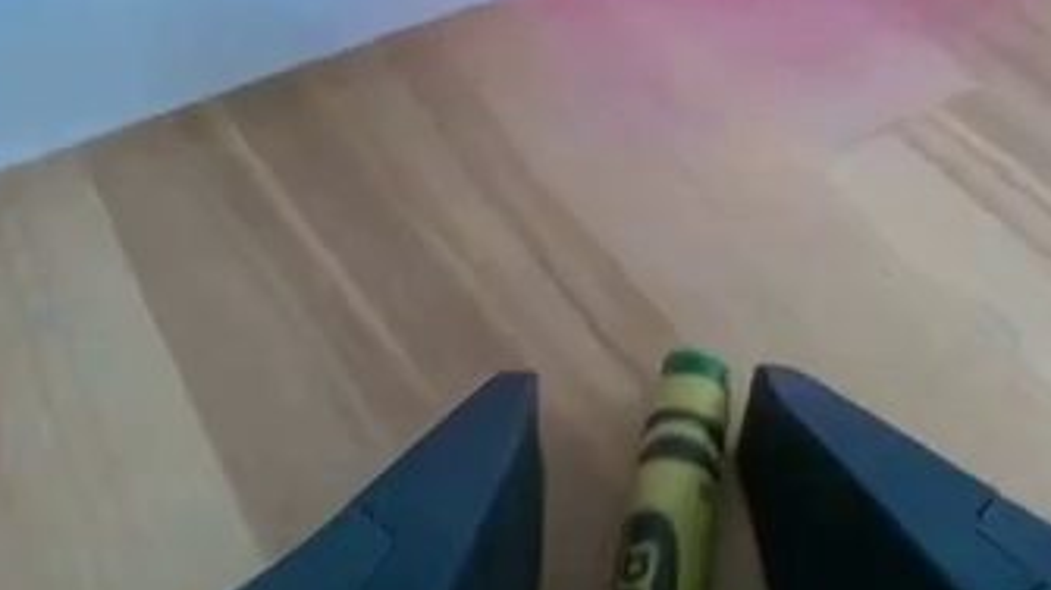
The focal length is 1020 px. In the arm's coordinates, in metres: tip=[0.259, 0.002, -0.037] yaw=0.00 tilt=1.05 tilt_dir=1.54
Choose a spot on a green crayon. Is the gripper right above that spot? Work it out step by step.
Green crayon: pixel (663, 519)
Spot straight below the gripper: (642, 410)
Gap right in the image ≈ 0.001 m
Gap up in the image ≈ -0.014 m
Image right, in the arm's axes = (cos(yaw), sin(yaw)) = (cos(0.00), sin(0.00)) = (1.000, 0.000)
Image up, in the arm's axes = (-sin(yaw), cos(yaw)) = (0.000, 1.000)
Move = gap right × image right + gap up × image up = 0.001 × (1.000, 0.000) + (-0.014) × (0.000, 1.000) = (0.001, -0.014) m
New position = tip + move = (0.259, 0.002) + (0.001, -0.014) = (0.260, -0.012) m
Distance to move = √(0.001² + (-0.014)²) = 0.014 m
Lined up (within 0.02 m)? 0.014 < 0.02, so yes
